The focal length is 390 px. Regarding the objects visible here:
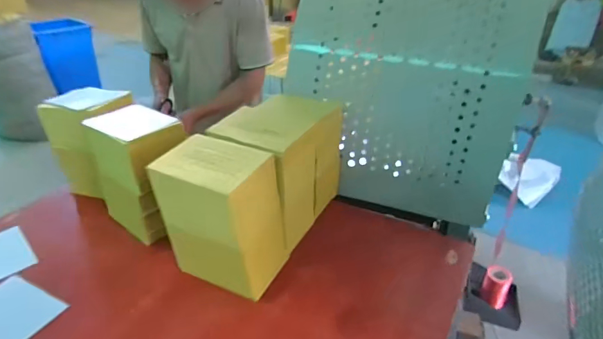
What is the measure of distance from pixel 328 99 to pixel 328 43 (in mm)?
112

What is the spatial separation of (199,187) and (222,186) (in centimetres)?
3.4

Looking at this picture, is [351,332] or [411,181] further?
[411,181]

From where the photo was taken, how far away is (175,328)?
587mm

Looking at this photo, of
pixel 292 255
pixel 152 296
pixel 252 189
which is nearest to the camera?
pixel 252 189

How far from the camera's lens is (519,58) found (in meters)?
0.694

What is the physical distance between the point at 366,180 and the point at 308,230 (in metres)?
0.184

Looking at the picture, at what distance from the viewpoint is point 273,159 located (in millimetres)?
616

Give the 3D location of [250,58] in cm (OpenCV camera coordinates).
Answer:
(-16.2, -35.1, 124.1)

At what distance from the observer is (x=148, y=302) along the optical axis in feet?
2.085

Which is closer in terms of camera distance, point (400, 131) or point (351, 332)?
point (351, 332)

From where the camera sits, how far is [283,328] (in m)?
0.600

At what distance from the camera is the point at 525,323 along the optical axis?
2.220 meters

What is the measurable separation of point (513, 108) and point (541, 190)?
1697 millimetres

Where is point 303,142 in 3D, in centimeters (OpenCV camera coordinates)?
(0.4, -4.8, 68.3)

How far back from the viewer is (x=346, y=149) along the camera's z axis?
2.818 feet

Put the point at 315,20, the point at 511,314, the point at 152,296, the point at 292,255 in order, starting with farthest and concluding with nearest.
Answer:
the point at 511,314, the point at 315,20, the point at 292,255, the point at 152,296

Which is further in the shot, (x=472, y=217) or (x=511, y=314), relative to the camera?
(x=511, y=314)

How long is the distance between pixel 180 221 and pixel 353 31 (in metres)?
0.489

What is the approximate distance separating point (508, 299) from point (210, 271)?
1253mm

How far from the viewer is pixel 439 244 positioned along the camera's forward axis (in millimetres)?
742

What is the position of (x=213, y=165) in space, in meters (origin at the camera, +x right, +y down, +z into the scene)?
(-0.133, -0.006, 0.592)

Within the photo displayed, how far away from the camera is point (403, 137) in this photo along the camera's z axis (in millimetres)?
799
